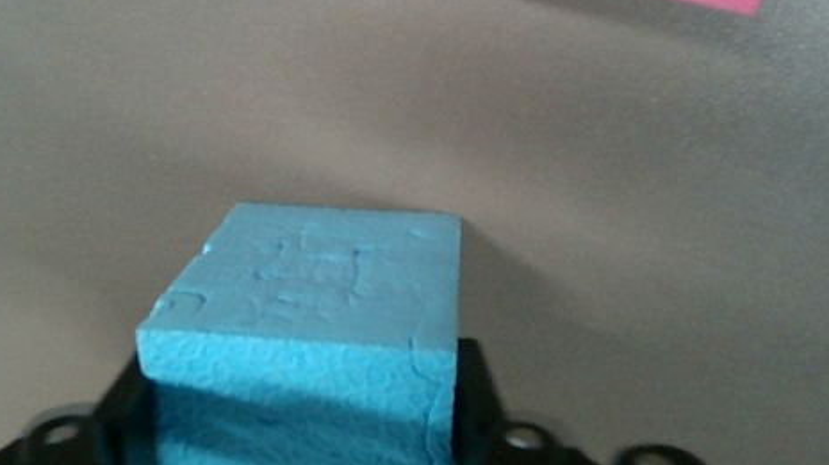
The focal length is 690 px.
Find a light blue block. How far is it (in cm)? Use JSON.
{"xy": [300, 346], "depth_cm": 12.2}
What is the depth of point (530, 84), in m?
0.166
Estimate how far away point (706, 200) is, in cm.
16.7
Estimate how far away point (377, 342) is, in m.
0.122
